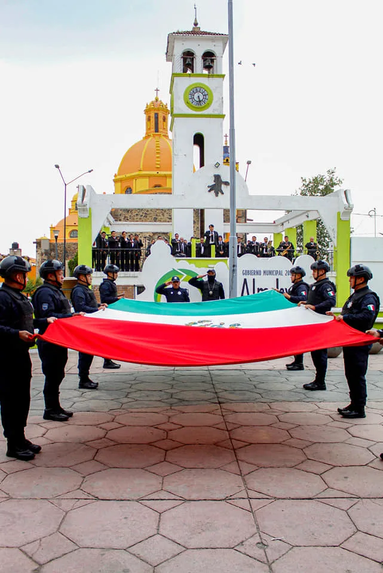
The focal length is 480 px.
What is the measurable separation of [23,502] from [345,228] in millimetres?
12019

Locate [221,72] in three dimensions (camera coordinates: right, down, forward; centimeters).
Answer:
(145, -1039, 2322)

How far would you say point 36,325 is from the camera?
500 centimetres

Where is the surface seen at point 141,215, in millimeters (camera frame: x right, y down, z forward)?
(-4313, -6157, 41625)

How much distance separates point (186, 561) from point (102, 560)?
18.8 inches

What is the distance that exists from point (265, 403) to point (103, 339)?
2761 mm

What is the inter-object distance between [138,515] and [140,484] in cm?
52

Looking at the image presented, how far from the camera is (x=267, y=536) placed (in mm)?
2963

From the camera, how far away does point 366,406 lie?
19.6 feet

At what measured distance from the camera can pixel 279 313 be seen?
6.45m

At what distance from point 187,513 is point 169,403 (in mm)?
2996

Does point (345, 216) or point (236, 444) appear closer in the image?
point (236, 444)

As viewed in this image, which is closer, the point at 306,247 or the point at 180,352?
the point at 180,352

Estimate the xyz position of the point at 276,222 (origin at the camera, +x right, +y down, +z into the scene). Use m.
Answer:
(3.71, -2.78, 20.94)

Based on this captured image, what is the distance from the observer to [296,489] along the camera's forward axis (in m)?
3.65

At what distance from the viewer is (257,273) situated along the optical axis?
488 inches

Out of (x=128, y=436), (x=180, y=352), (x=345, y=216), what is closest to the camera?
(x=180, y=352)

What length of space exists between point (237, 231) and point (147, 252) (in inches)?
299

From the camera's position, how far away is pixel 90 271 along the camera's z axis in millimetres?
7070

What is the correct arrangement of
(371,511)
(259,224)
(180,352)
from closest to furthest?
(371,511) → (180,352) → (259,224)

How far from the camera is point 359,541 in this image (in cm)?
290

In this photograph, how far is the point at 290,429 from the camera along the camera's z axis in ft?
16.8

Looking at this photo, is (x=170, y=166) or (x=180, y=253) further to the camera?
(x=170, y=166)
